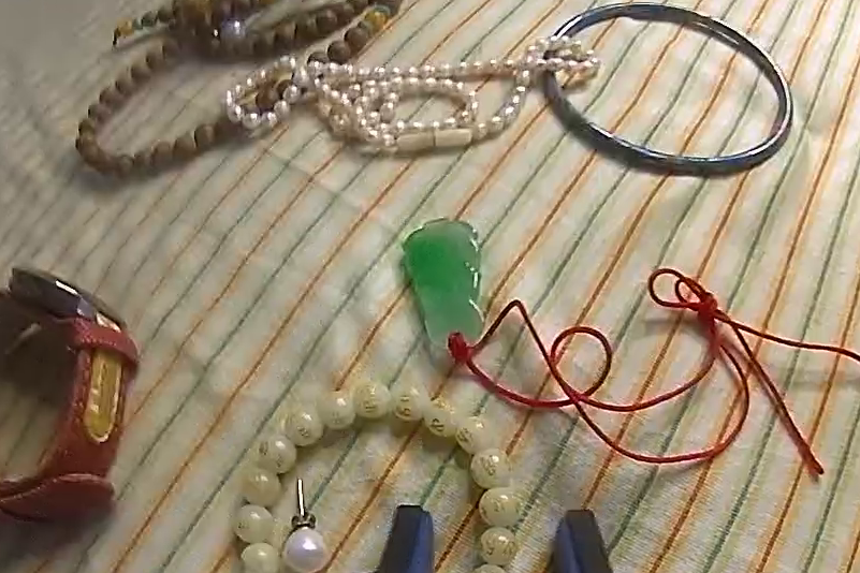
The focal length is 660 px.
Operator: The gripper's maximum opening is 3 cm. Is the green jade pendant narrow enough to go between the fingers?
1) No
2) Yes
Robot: 2)
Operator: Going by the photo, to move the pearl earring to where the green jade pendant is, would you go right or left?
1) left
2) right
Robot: 2)
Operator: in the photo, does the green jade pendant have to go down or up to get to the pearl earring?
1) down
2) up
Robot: 1)
